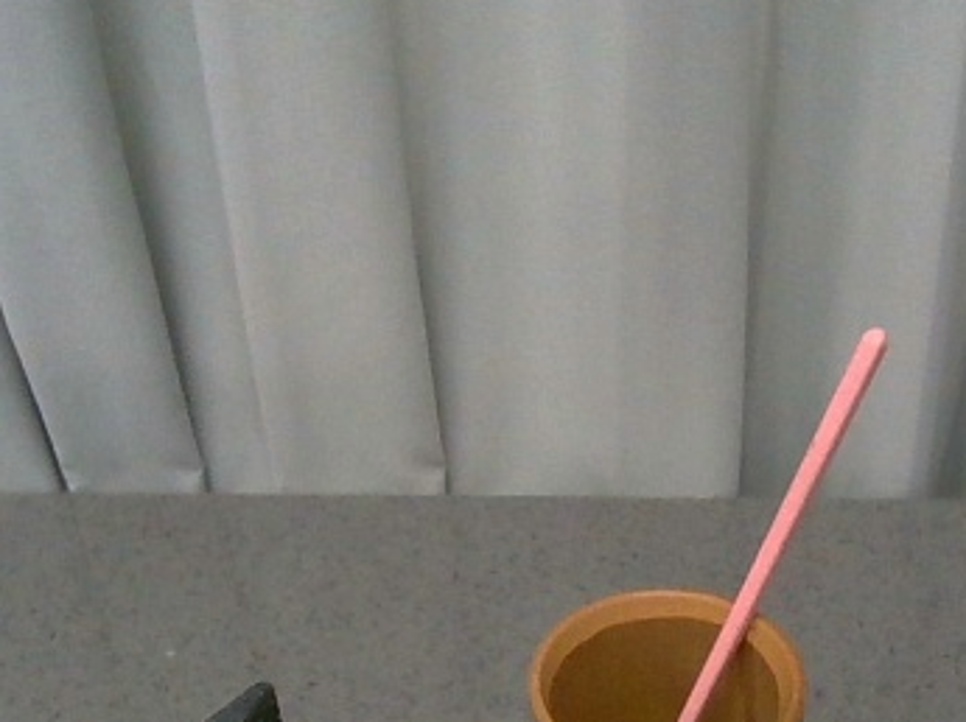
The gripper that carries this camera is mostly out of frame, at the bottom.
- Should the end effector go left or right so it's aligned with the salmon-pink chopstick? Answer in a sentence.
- To center on the salmon-pink chopstick, the arm must translate right.
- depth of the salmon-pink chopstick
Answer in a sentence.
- In this image, the depth of the salmon-pink chopstick is roughly 32.0 centimetres.
